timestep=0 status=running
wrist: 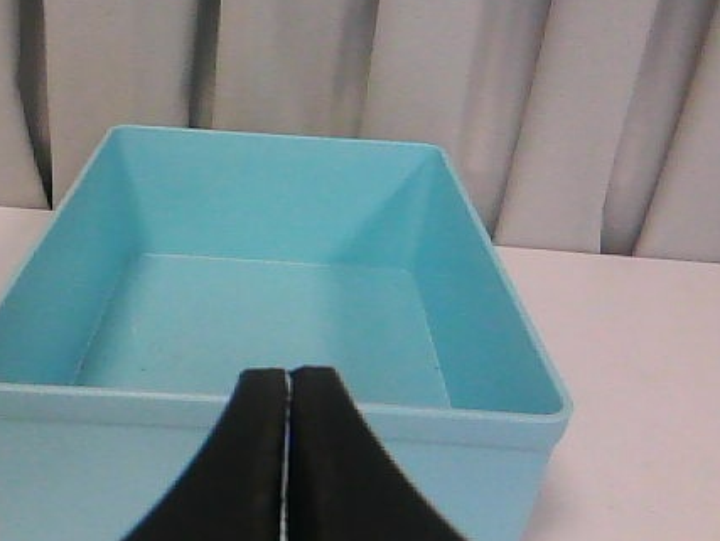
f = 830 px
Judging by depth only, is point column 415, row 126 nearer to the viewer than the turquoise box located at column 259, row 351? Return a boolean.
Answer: False
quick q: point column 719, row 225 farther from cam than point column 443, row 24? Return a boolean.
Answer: True
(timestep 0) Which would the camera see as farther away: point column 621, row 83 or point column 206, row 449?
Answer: Point column 621, row 83
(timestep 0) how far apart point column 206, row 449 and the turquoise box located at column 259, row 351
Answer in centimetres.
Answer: 42.6 cm
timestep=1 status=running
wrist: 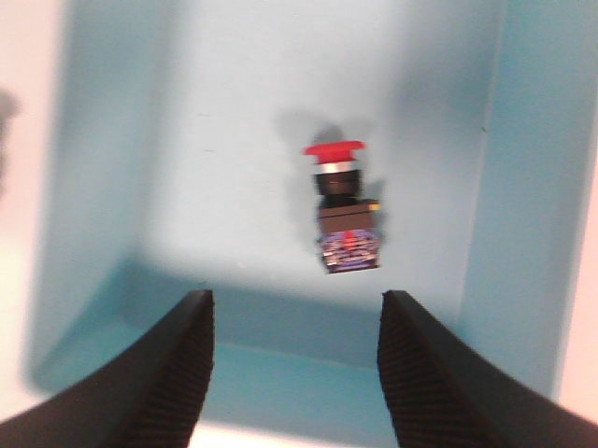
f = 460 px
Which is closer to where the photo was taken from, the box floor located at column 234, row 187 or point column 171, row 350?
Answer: Point column 171, row 350
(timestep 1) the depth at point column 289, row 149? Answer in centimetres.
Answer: 29.5 cm
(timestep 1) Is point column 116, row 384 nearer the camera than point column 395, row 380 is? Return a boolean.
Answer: True
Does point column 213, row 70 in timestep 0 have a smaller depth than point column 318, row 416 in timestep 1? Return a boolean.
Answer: False
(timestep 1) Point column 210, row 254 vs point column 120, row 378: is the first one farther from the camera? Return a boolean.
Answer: True
